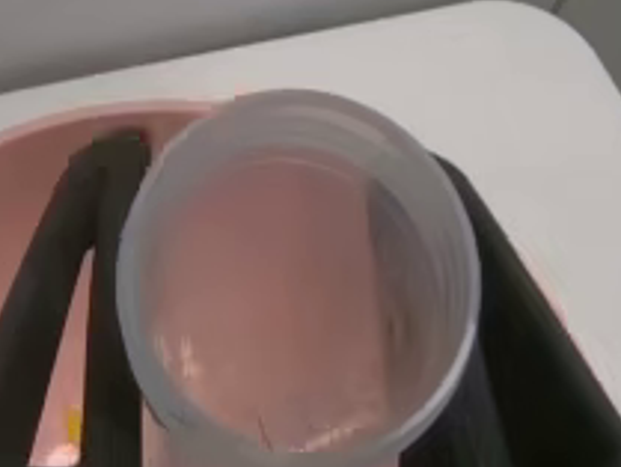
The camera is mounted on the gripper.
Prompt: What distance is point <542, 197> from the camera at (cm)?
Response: 28.9

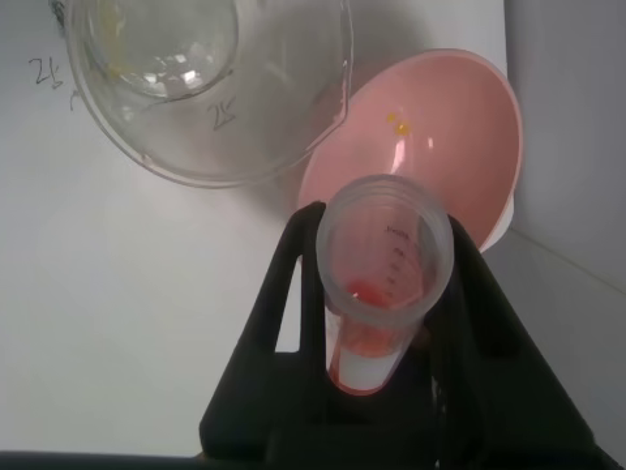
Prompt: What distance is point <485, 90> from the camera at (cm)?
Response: 22.8

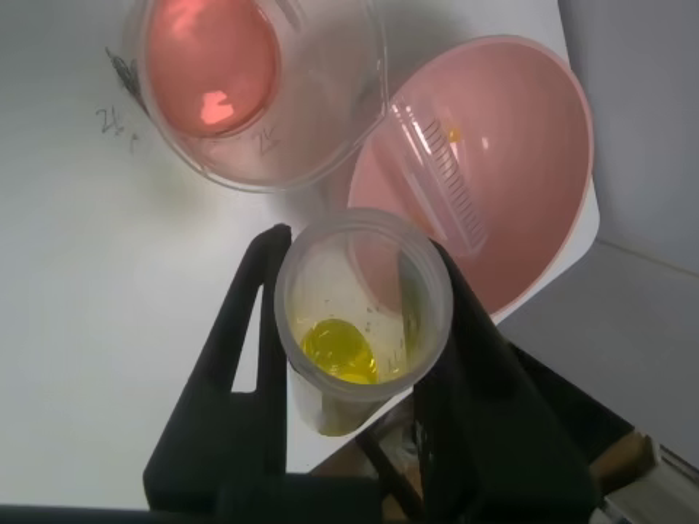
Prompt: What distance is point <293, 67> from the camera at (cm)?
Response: 24.3

